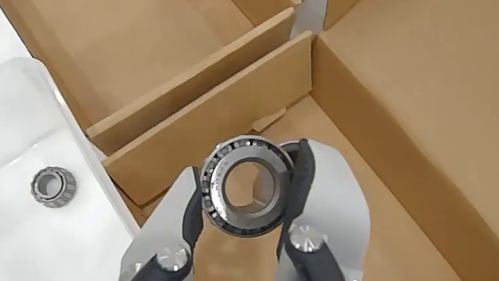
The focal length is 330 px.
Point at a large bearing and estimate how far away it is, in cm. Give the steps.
Location: (253, 218)
Endpoints: (235, 234), (252, 136)
Apparent size = √((252 - 235)² + (234 - 136)²) = 99 px
True size ≈ 4.0 cm
Distance = focal length × true size / apparent size = 330 × 4.0 / 99 = 13.3 cm
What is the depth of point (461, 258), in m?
0.273
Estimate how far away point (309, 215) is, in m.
0.098
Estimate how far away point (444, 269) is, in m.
0.289
